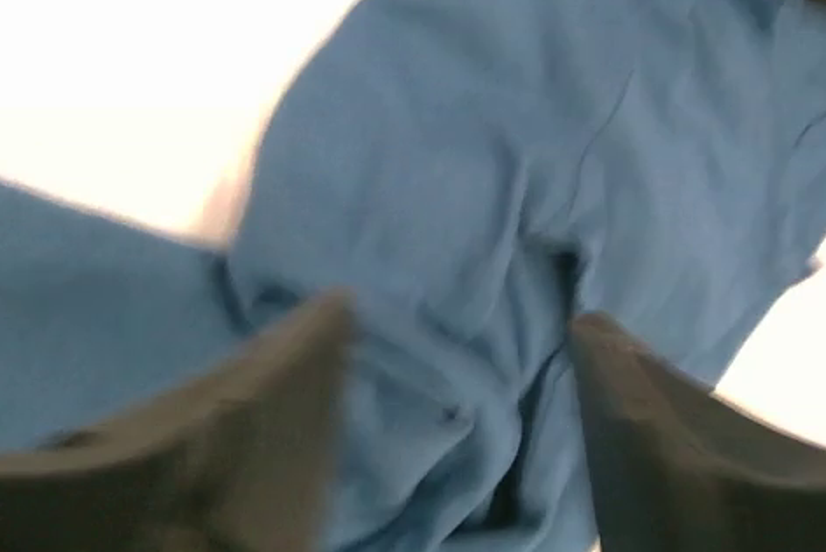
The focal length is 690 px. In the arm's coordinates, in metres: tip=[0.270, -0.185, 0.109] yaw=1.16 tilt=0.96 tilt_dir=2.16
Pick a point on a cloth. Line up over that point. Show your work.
Cloth: pixel (594, 111)
Where the gripper would land: (289, 267)
Gap right in the image ≈ 0.140 m
Gap up in the image ≈ 0.055 m
Image right, in the arm's axes = (cos(yaw), sin(yaw)) = (cos(1.16), sin(1.16)) = (0.399, 0.917)
Image up, in the arm's axes = (-sin(yaw), cos(yaw)) = (-0.917, 0.399)
Move = gap right × image right + gap up × image up = 0.140 × (0.399, 0.917) + 0.055 × (-0.917, 0.399) = (0.005, 0.150) m
Target = tip + move = (0.270, -0.185) + (0.005, 0.150) = (0.275, -0.035) m
Length of the move = √(0.005² + 0.150²) = 0.150 m
Lined up already (within 0.02 m)? 0.150 ≥ 0.02, so no
